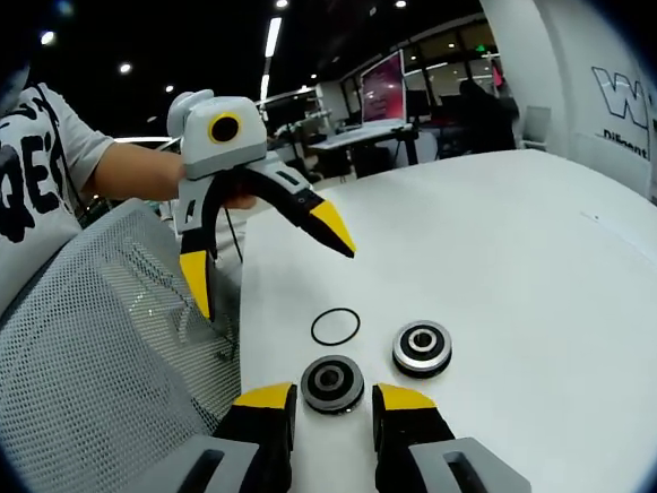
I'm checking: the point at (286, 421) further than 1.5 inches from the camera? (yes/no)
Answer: Yes
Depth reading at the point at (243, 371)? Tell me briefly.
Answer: Maybe 7.0 inches.
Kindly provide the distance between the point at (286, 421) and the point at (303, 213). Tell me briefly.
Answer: My estimate is 5.7 inches.
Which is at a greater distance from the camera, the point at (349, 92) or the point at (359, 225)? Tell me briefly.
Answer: The point at (349, 92) sits farther back.
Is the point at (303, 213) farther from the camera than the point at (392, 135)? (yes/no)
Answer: No
